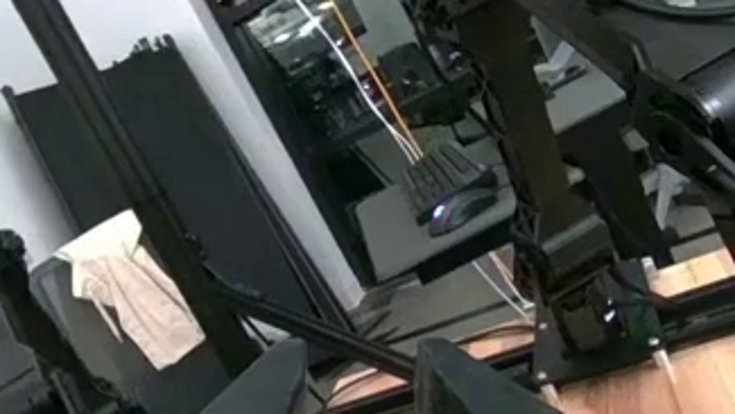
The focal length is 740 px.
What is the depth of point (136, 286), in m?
2.040
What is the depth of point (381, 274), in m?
1.194
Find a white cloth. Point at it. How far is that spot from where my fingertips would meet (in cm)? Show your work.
Where the fingertips would meet: at (372, 367), depth ≈ 10.9 cm
White cloth: at (118, 279), depth ≈ 202.5 cm
Ahead = object depth − fingertip depth = 202.5 − 10.9 = 191.6 cm
Right of the fingertips ≈ -51.3 cm
Down from the fingertips ≈ 8.3 cm
Total distance = √(ahead² + right² + down²) = √(191.6² + (-51.3)² + 8.3²) = 198.5 cm
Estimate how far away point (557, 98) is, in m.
1.288
